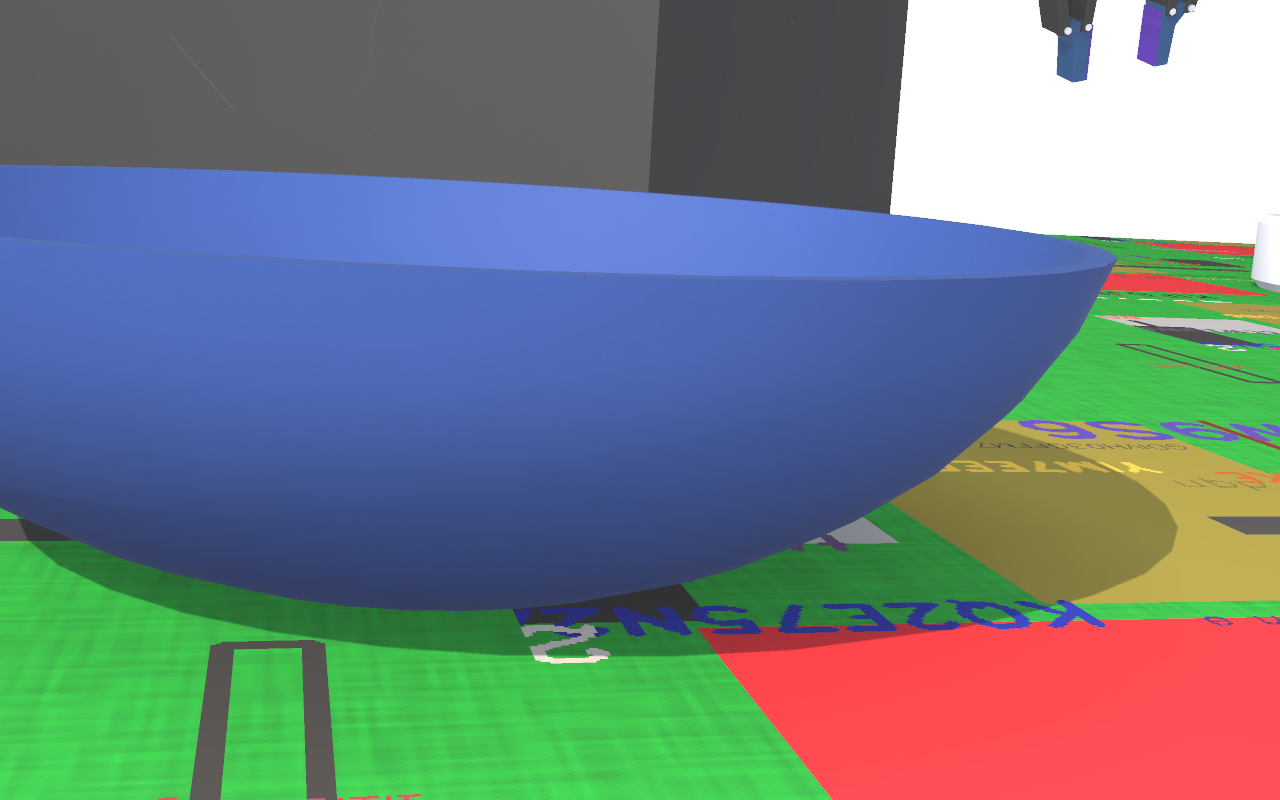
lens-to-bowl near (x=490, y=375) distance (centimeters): 13.1
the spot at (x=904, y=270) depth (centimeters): 25.8
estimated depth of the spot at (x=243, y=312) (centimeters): 12.7
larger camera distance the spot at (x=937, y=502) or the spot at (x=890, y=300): spot at (x=937, y=502)
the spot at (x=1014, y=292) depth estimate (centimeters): 15.4
